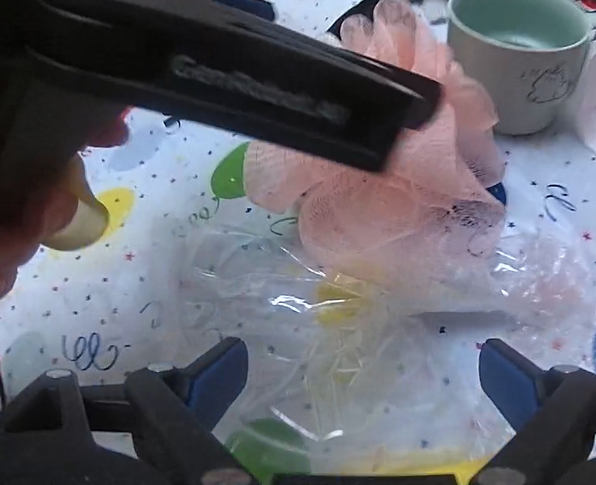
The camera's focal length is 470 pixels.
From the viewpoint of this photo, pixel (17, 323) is 26.5 cm away.
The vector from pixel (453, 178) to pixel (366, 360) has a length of 9.2 cm.
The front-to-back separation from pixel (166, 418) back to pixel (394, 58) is 11.4 cm.
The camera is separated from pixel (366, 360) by 21.2 cm.
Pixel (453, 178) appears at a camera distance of 18.5 cm.
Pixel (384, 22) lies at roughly 18.6 cm from the camera.
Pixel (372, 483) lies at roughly 5.6 cm from the camera.
